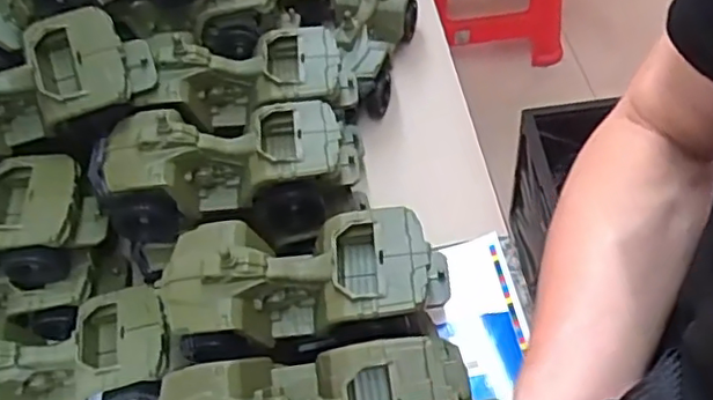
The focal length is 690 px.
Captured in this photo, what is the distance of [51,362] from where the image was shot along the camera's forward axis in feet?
1.69

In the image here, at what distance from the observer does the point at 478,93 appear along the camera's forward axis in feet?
5.42

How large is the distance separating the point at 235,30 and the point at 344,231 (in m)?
0.24

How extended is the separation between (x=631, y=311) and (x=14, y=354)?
1.385 ft

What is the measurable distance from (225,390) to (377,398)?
0.09m

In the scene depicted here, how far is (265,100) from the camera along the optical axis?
1.841 ft

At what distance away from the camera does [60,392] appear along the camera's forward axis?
1.754ft

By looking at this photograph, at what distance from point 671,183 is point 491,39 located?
133.4 cm

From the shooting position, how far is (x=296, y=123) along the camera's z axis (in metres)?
0.53

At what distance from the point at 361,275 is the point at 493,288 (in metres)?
0.15

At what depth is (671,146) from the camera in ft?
1.10

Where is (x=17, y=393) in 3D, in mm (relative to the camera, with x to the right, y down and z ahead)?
(-249, 143, 516)

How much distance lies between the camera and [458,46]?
1.58 metres

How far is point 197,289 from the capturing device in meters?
0.45

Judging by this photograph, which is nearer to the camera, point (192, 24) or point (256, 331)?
point (256, 331)

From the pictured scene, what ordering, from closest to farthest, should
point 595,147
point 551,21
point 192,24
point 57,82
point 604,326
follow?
point 604,326
point 595,147
point 57,82
point 192,24
point 551,21

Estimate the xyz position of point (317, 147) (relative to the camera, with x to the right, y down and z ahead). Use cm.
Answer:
(-2.8, -3.9, 51.2)

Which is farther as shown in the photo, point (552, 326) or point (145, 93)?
point (145, 93)

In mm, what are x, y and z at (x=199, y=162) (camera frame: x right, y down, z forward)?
(-115, -28, 514)

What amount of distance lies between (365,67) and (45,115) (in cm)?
28.0

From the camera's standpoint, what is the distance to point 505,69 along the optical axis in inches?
65.02

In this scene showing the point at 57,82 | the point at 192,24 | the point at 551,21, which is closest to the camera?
the point at 57,82

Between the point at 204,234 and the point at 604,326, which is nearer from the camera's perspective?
the point at 604,326
